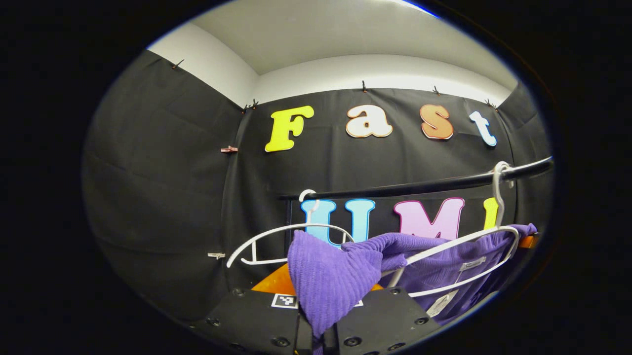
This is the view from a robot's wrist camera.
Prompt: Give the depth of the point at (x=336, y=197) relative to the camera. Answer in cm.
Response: approximately 30 centimeters

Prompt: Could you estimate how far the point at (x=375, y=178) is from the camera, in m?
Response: approximately 0.64 meters

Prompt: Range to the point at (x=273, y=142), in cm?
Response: approximately 89 centimeters

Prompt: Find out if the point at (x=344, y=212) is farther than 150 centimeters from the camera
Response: no

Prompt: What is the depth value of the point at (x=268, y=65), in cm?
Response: approximately 193 centimeters

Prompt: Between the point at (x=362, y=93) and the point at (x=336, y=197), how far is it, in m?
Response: approximately 0.86 meters

